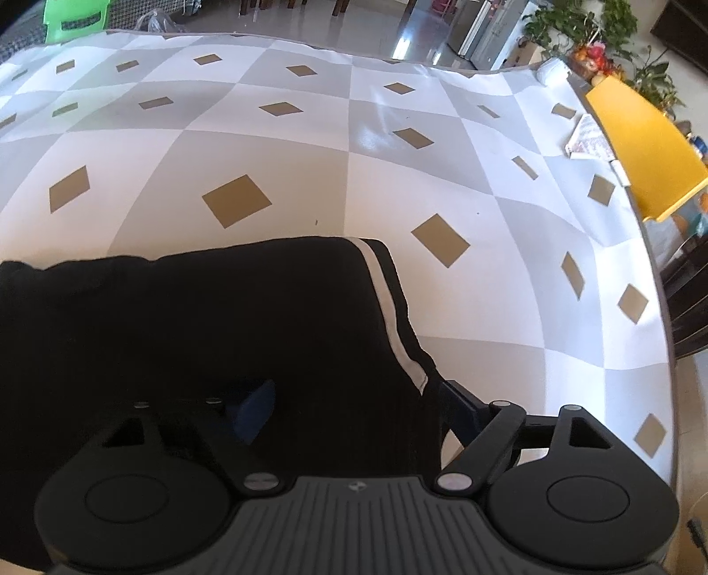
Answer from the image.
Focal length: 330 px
distance camera to the spot at pixel [536, 358] (centimetres): 23.2
the spot at pixel [441, 136] distance to camera (centimetres): 39.1
the spot at pixel [128, 129] z-depth (centimetres): 24.8
the spot at pixel [557, 221] distance to camera (centimetres): 34.7
